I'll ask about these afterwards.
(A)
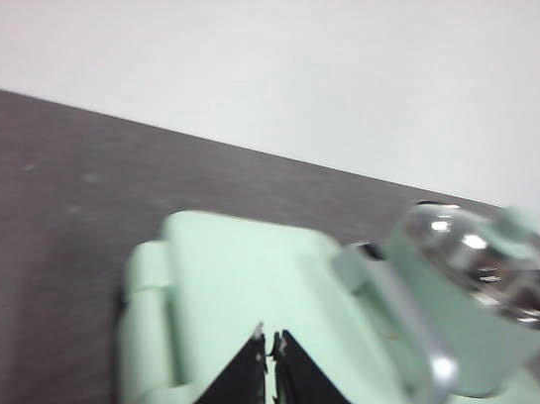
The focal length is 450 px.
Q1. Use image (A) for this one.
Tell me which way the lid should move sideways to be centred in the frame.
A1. Left

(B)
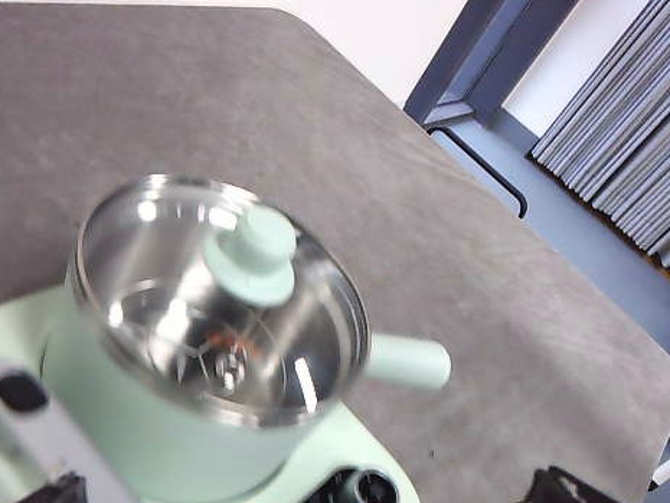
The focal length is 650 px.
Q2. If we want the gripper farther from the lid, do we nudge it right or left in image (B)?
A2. Right

